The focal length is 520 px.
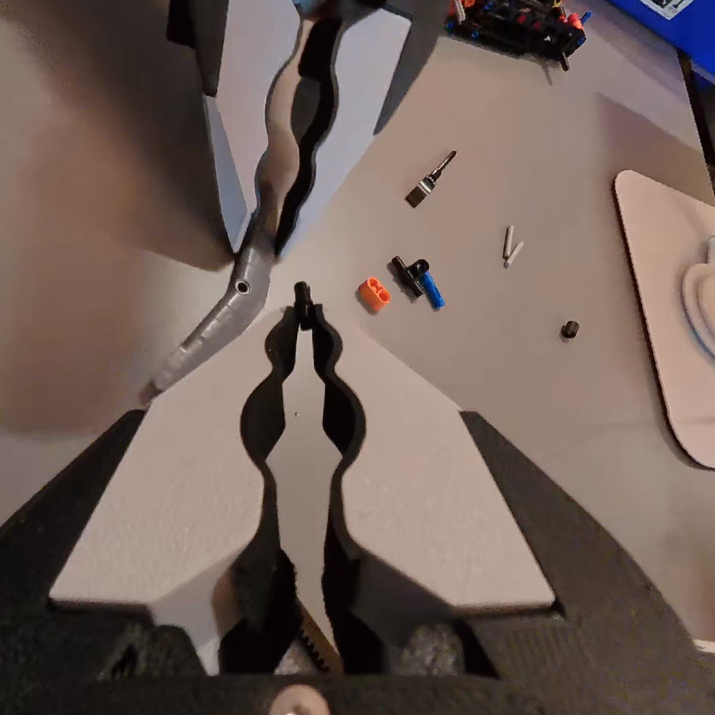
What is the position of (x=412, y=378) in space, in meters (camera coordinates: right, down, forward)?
(0.010, 0.004, 0.105)

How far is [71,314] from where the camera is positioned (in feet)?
0.60

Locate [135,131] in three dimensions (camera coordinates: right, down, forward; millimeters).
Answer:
(-99, -101, 221)

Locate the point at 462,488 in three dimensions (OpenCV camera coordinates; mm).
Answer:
(15, 20, 81)

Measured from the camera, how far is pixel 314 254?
24.9 cm

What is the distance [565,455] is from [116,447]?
25.8cm

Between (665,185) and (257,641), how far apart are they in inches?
17.75

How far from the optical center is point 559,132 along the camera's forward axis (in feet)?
1.31

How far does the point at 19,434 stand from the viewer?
0.16 meters

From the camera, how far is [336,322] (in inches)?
4.83

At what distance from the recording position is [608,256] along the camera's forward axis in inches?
14.80

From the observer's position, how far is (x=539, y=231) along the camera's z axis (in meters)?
0.35

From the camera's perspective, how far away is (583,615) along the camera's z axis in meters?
0.07

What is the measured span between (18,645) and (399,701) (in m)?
0.04

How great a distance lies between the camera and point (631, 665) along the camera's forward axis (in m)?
0.06
